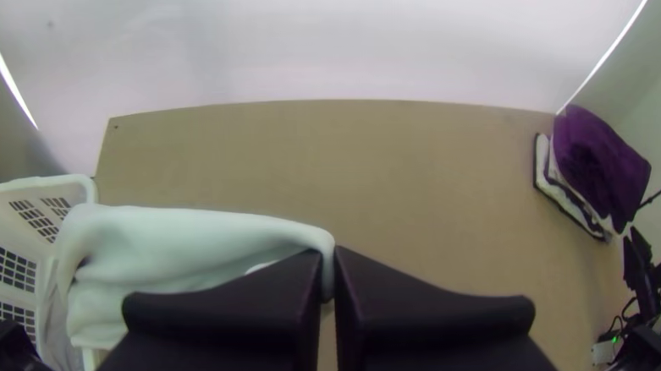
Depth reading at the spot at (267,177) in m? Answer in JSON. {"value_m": 0.437}
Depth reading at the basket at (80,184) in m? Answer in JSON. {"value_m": 0.349}
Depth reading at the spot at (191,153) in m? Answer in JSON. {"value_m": 0.432}
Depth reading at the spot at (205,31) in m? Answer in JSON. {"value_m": 0.484}
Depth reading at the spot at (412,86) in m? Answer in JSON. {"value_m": 0.730}
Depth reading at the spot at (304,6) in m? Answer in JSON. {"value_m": 0.492}
